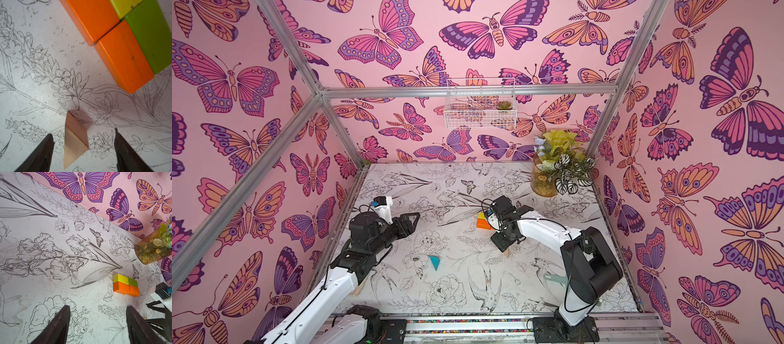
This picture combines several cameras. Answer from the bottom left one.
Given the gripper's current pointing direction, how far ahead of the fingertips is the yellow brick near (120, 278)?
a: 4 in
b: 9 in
b
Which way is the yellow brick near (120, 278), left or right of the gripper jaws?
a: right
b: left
a
